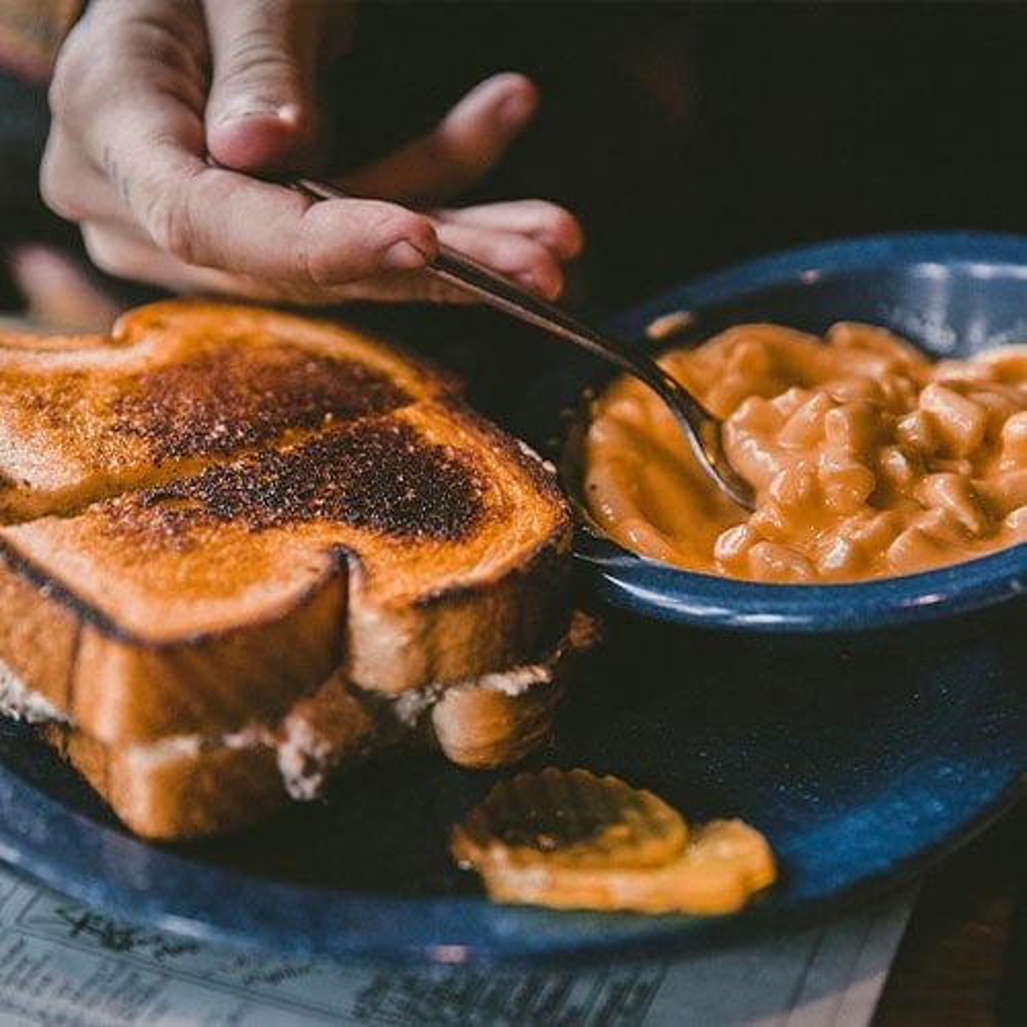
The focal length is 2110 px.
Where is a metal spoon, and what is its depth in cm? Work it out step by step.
Location: (590, 341)
Edge pixels: (302, 177), (754, 493)
Size in the image = √((754 − 302)² + (493 − 177)²) = 552 px
True size ≈ 11.5 cm
Distance = focal length × true size ÷ size in the image = 2110 × 11.5 ÷ 552 = 44.0 cm
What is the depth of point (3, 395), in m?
0.440
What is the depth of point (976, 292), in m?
0.477
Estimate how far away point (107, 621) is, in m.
0.365
